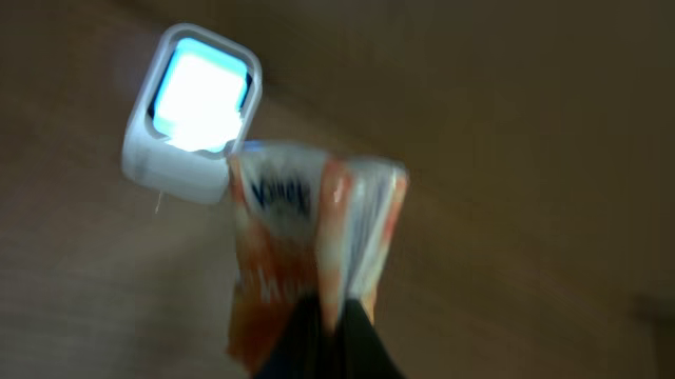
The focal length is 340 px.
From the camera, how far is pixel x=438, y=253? 45.1 centimetres.
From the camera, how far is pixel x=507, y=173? 41.6 centimetres.
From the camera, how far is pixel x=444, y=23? 28.4 centimetres.
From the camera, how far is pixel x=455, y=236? 47.4 centimetres.
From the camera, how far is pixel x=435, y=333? 41.2 centimetres.
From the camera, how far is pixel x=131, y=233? 30.1 centimetres.
